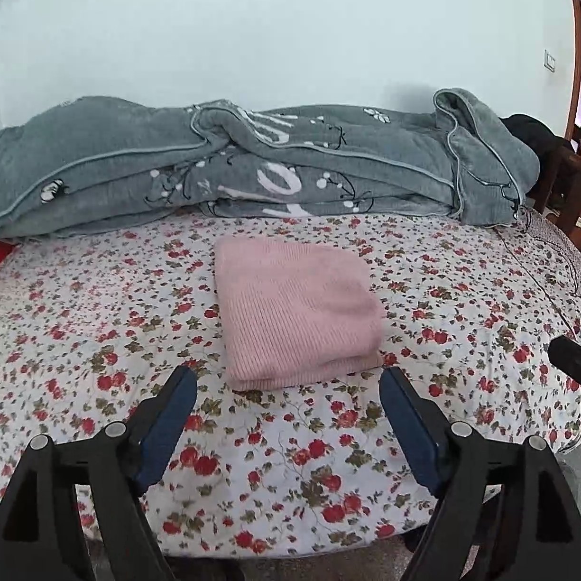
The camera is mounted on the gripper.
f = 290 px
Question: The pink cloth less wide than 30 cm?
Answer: yes

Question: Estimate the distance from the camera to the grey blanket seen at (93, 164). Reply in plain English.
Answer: Somewhere near 45.8 cm.

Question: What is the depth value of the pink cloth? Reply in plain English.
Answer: Close to 31.9 cm.

